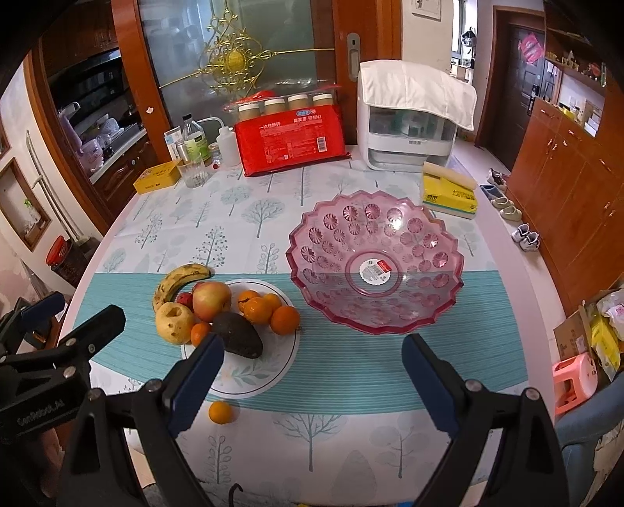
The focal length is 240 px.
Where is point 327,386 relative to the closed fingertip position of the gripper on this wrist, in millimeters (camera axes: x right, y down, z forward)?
(20, 126, 169)

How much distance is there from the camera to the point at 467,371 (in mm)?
283

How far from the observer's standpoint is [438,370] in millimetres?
79

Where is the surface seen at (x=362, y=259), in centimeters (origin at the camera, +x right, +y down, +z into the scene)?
(8.9, -1.5, 41.9)

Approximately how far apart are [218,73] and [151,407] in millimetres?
838

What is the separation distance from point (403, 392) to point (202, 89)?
0.95 metres

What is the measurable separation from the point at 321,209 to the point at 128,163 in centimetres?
170.8

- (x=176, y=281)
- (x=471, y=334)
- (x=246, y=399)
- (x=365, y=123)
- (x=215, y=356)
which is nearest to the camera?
(x=215, y=356)

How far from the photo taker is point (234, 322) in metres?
0.31

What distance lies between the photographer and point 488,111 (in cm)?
187.4

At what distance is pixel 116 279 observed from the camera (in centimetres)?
43.9

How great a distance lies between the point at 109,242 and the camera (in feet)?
1.73

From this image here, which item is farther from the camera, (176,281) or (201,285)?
(176,281)

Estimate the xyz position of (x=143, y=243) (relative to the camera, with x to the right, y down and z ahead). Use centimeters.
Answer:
(-43.8, -6.5, 50.2)

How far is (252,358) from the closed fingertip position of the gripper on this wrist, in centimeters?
22.2

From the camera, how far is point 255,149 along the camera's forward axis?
554 millimetres

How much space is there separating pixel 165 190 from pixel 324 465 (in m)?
0.82

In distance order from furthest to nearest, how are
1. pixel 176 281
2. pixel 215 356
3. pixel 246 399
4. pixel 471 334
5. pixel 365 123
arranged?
pixel 365 123 → pixel 176 281 → pixel 471 334 → pixel 246 399 → pixel 215 356

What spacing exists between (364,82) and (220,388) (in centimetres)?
63.1

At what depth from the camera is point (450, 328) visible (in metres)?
0.33

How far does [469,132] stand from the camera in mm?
2310

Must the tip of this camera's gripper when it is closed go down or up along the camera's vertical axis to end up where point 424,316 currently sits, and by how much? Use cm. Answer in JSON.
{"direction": "down", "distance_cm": 2.7}

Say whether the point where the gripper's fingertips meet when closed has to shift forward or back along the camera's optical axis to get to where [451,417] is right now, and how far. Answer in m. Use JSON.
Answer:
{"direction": "back", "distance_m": 0.069}

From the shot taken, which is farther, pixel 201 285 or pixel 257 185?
pixel 257 185

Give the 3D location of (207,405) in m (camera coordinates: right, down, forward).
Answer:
(-0.156, 0.204, 0.285)

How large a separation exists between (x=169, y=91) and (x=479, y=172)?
8.645 feet
